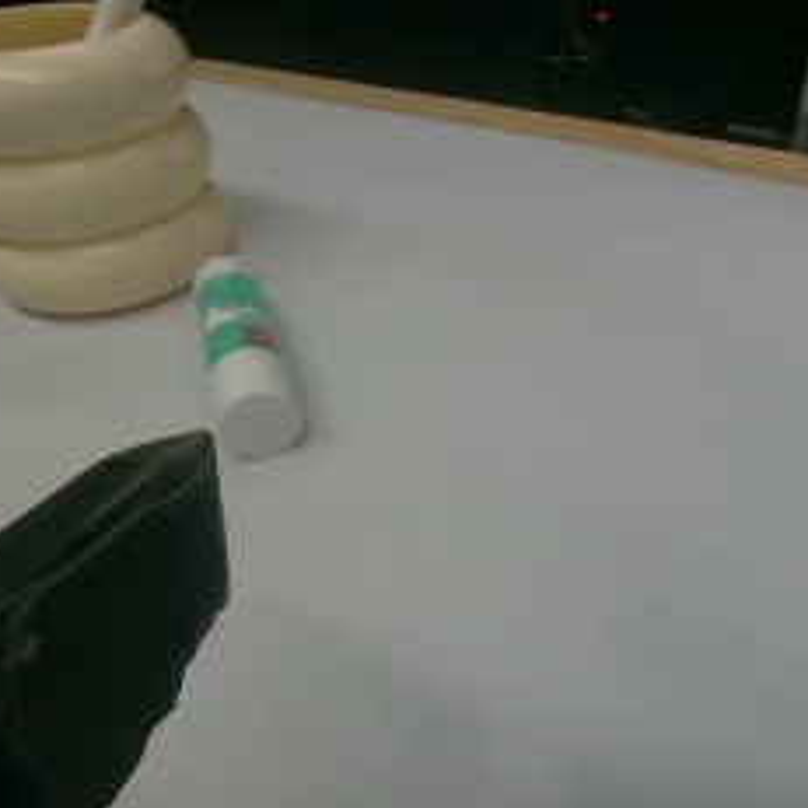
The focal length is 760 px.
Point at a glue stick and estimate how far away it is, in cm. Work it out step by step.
Position in the image: (243, 351)
Endpoints: (209, 363), (278, 350)
Size in the image = √((278 - 209)² + (363 - 350)²) = 70 px
True size ≈ 2.2 cm
Depth = focal length × true size / size in the image = 760 × 2.2 / 70 = 23.9 cm
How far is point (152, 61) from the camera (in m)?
0.27
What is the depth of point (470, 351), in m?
0.28
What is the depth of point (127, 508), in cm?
6.9
